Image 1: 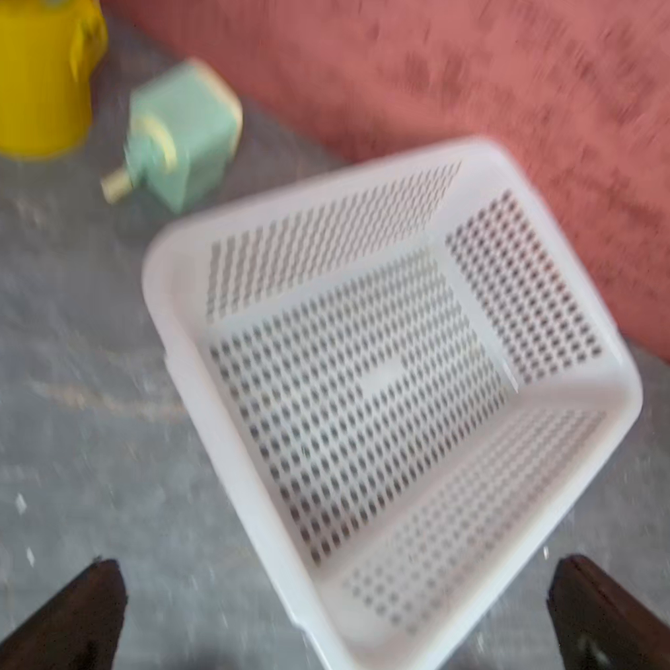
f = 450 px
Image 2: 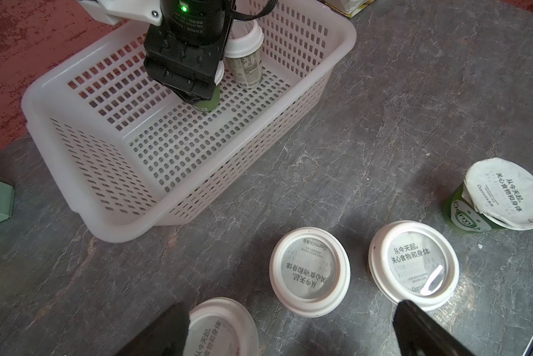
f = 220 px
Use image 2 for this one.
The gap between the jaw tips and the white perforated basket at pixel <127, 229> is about 0.16m.
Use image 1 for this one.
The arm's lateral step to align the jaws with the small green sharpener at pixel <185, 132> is 0.11m left.
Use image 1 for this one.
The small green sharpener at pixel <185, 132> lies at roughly 0.31m from the camera.
